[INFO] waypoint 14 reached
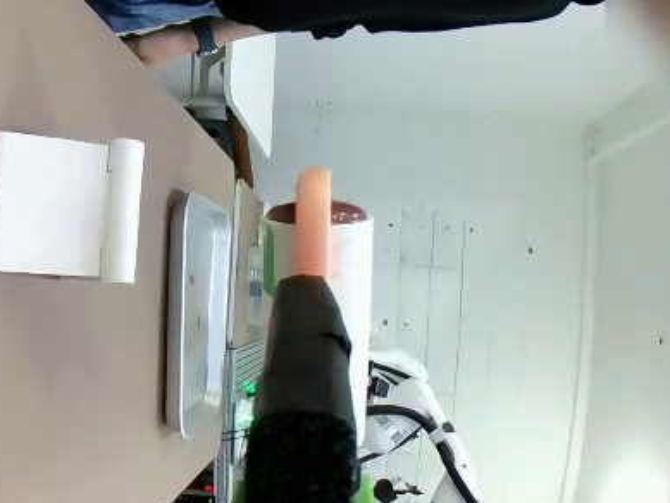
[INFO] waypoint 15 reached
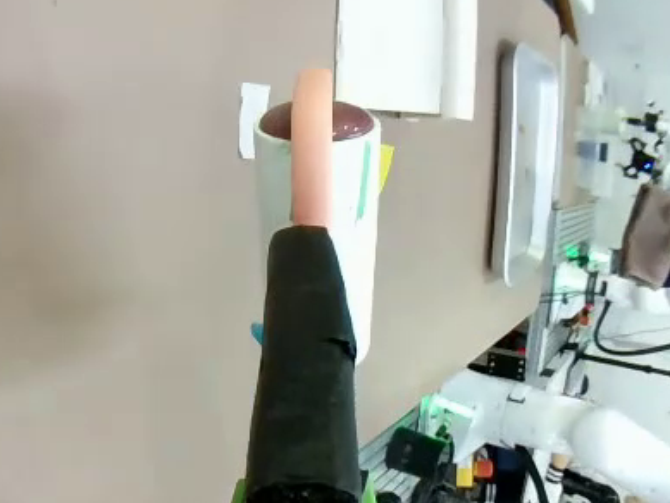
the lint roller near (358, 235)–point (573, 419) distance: 102 centimetres.
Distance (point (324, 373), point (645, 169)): 231 centimetres.
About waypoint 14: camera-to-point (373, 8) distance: 72 centimetres.
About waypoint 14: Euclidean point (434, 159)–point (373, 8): 332 centimetres.
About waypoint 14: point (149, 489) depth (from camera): 77 centimetres.
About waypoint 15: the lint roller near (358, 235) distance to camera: 21 centimetres.
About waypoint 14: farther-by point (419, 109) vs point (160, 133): 320 centimetres.
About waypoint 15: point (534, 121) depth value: 106 centimetres.
